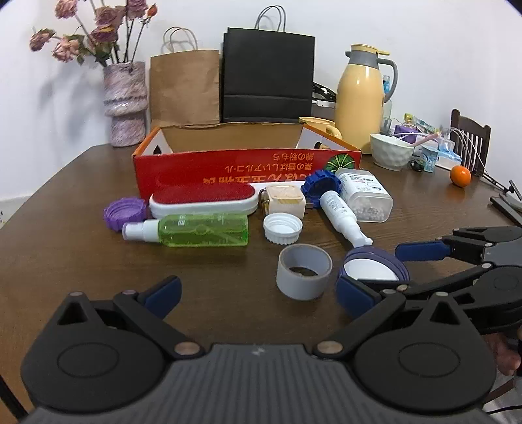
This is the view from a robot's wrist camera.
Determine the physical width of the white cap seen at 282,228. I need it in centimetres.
roughly 3.9 cm
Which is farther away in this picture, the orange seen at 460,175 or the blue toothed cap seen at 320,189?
the orange
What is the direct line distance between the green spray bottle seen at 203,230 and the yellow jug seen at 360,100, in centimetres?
roughly 54.5 cm
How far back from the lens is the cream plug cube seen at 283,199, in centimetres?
roughly 27.1 cm
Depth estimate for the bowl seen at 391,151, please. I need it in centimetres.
roughly 47.8 cm
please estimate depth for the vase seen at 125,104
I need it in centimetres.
roughly 51.9 cm
